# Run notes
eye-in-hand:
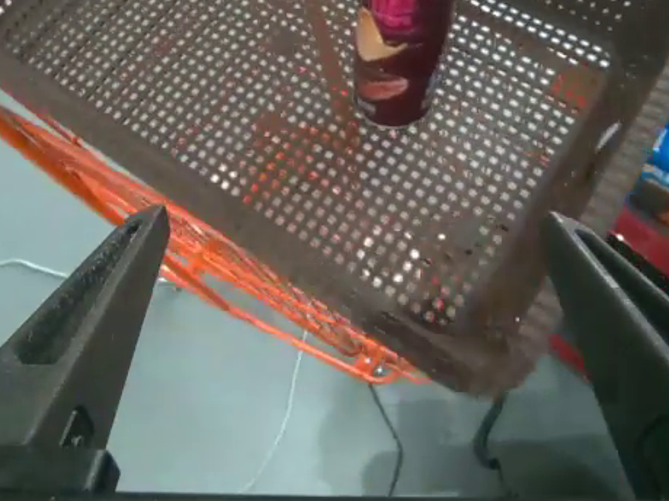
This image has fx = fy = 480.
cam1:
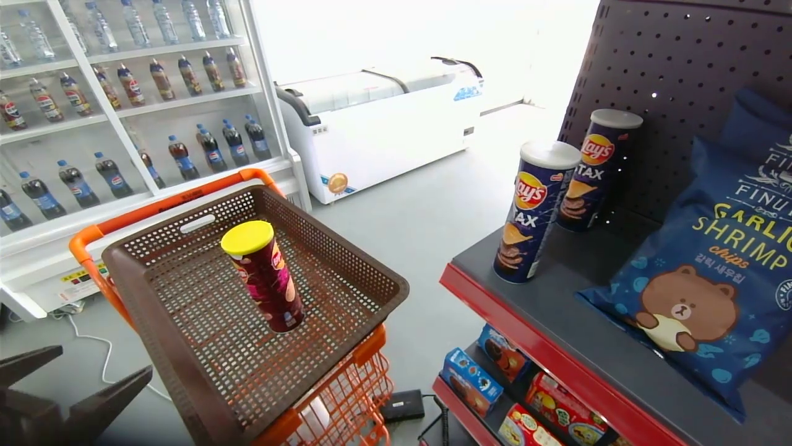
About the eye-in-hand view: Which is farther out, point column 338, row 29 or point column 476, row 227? Point column 338, row 29 is more distant.
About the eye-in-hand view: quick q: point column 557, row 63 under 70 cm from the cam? yes
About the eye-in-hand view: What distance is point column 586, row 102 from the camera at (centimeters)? Estimated at 38.3 cm.
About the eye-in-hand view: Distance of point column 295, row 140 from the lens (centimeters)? Depth: 38.1 cm.
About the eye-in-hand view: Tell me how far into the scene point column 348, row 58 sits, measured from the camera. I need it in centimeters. Its depth is about 40.3 cm.
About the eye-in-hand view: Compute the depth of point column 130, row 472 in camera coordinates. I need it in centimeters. About 103.2 cm from the camera.
